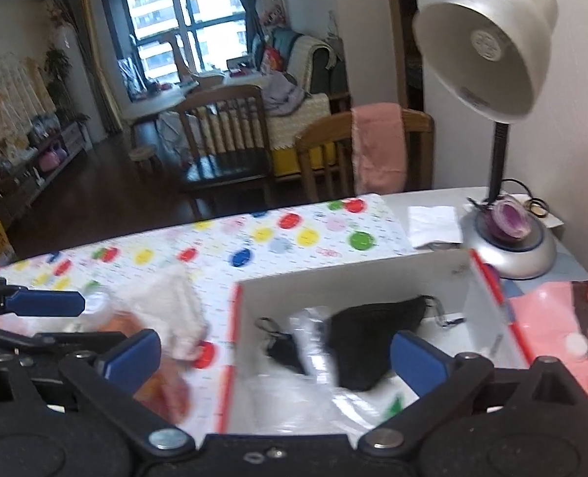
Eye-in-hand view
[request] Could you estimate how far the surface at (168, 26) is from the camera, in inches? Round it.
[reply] Maybe 151 inches.
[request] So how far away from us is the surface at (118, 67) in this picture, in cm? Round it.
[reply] 396 centimetres, roughly.
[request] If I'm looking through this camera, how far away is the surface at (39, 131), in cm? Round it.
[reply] I'd estimate 305 centimetres.
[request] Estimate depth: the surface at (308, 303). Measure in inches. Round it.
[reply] It's 16 inches away.
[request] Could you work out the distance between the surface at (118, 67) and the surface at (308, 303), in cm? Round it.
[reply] About 479 centimetres, straight-line.
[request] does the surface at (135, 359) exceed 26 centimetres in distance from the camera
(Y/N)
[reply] N
